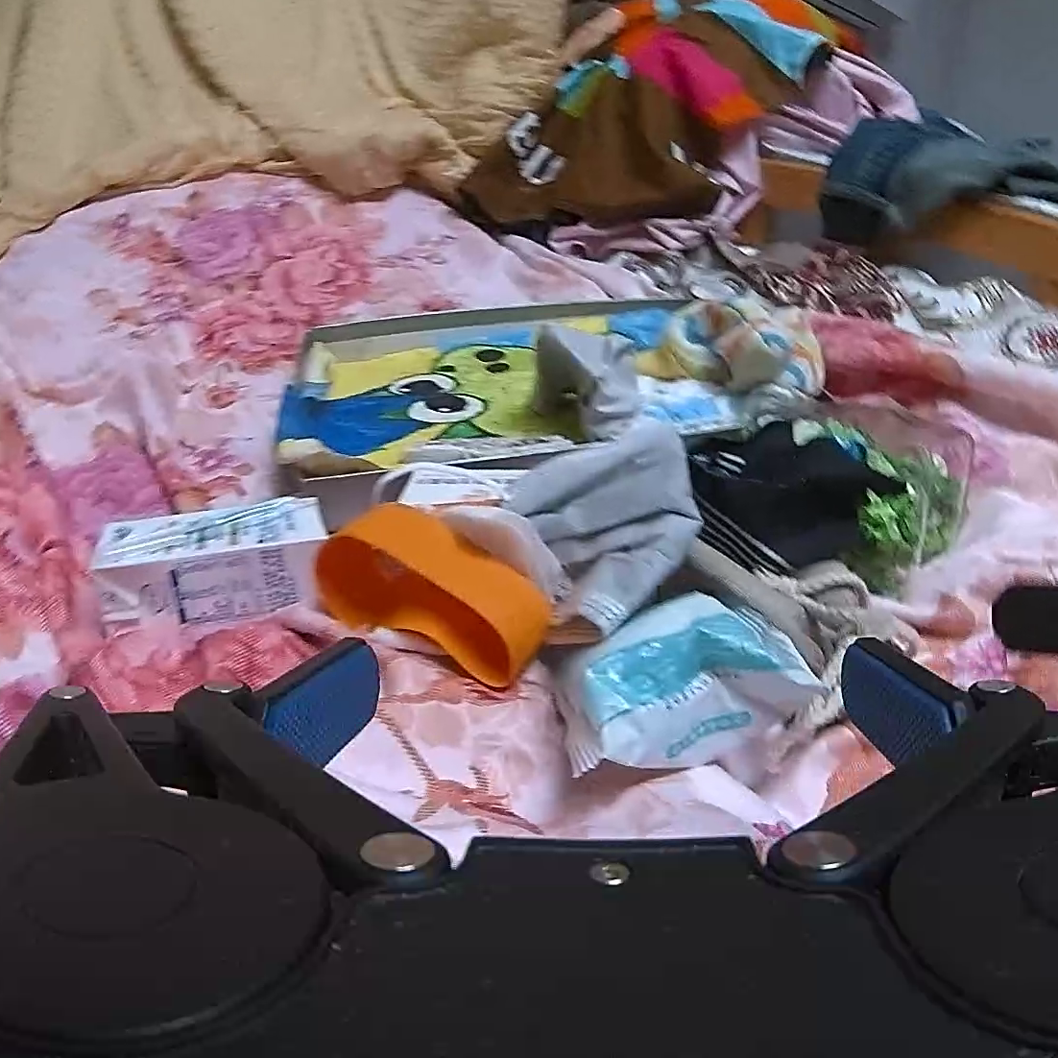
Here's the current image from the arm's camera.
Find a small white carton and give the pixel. [204, 565]
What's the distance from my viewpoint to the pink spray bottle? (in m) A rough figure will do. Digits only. No pink spray bottle in this image
